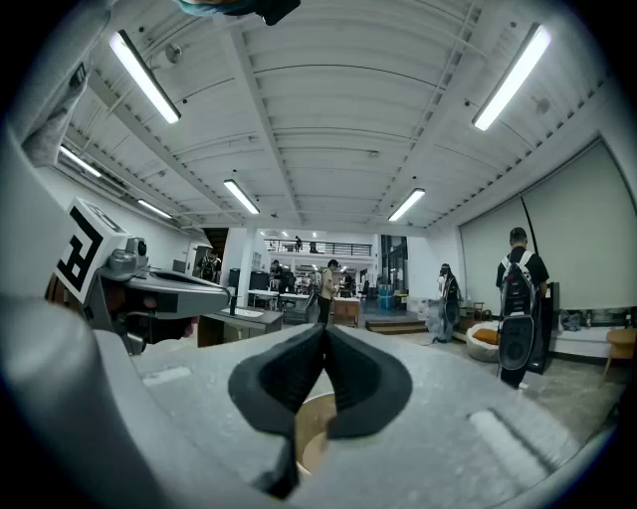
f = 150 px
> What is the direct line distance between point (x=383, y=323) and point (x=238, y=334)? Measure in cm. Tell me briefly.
Straight-line distance, point (x=383, y=323) to point (x=238, y=334): 332.5 centimetres.
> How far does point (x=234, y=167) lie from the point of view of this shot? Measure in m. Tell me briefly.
Along the camera's viewing axis, point (x=234, y=167) is 2.241 metres out.
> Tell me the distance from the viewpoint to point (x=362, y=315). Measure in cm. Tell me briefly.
From the viewpoint of this photo, point (x=362, y=315) is 444.4 centimetres away.
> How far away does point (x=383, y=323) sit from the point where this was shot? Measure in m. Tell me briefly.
Point (x=383, y=323) has a depth from the camera of 3.451 metres.
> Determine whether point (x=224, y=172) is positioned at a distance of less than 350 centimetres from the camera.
Yes
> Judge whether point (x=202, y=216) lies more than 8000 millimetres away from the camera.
No
